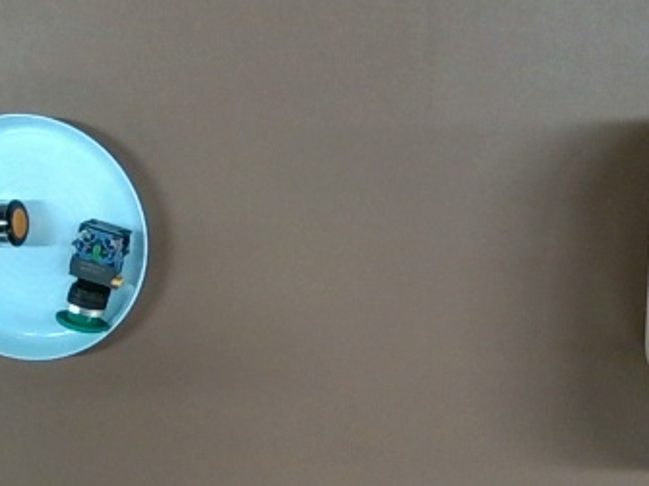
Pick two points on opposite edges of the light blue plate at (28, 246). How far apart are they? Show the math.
Actual size ≈ 18.3 cm
Opposite edges: (28, 115), (28, 359)
Apparent size = 359 - 115 = 244 px
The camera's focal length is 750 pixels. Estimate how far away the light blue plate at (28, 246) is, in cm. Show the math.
Distance = focal length · actual size / apparent size = 750 · 18.3 / 244 = 56.2 cm
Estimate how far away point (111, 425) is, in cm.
58.9
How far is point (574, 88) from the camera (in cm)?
50.8
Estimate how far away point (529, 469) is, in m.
0.559
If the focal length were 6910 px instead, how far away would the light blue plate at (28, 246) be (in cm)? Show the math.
Distance = focal length · actual size / apparent size = 6910 · 18.3 / 244 = 518.2 cm
